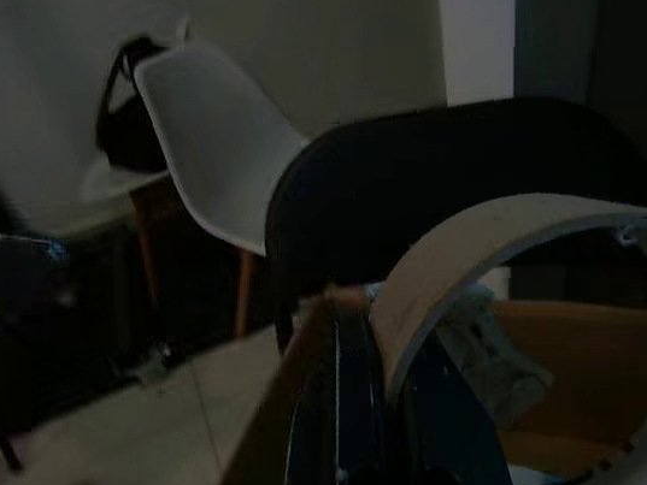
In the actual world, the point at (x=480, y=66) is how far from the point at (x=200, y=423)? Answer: 86.9 cm
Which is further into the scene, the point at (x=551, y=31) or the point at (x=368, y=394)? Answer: the point at (x=551, y=31)
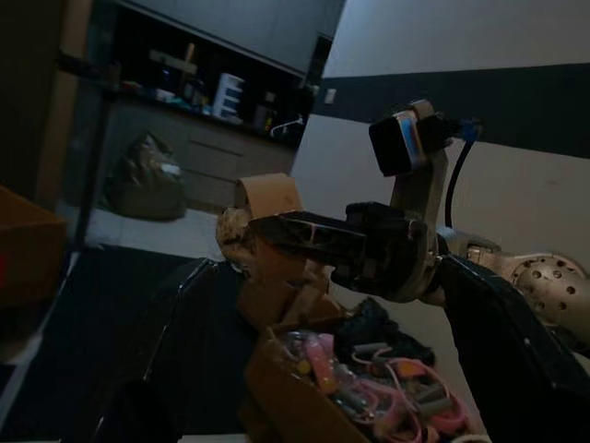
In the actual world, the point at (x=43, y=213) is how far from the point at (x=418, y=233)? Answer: 90.6 cm
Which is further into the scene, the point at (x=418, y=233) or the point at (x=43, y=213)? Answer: the point at (x=43, y=213)
